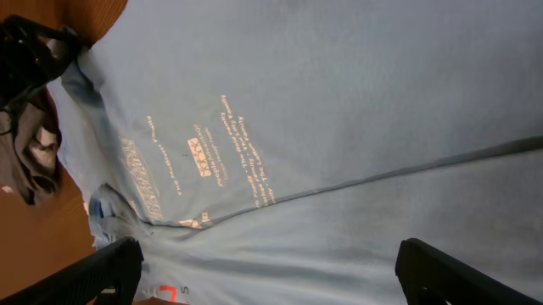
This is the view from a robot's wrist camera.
finger-to-grey garment at column 304, row 251 gap:
151 millimeters.
